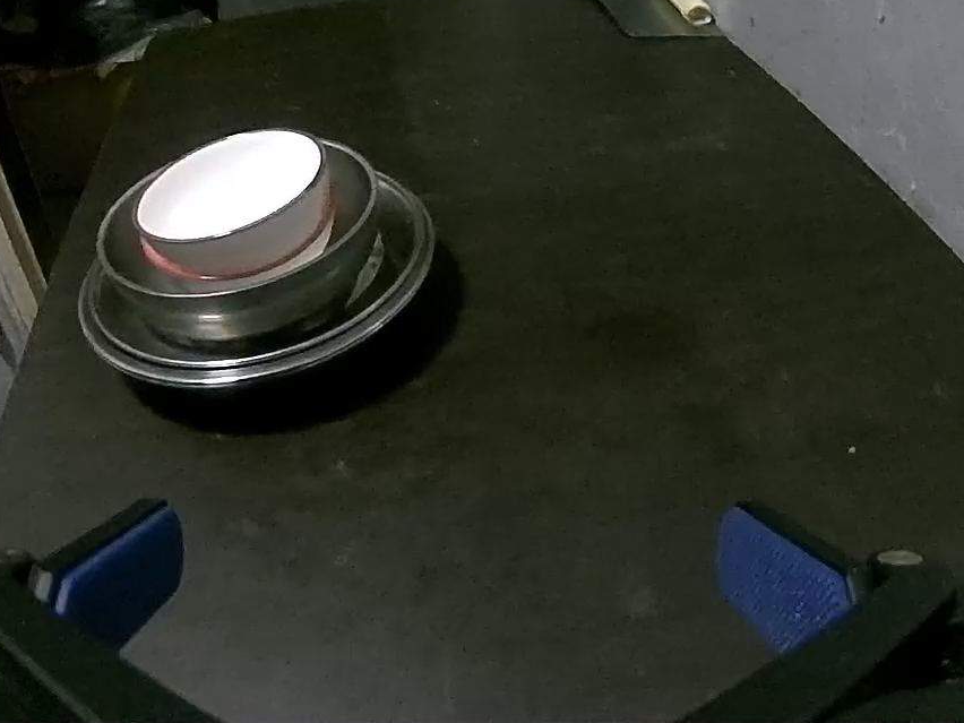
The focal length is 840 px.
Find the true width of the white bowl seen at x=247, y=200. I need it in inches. 3.3
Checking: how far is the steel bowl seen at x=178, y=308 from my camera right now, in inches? 13.0
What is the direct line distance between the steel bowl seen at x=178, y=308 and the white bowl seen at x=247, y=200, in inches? 2.1
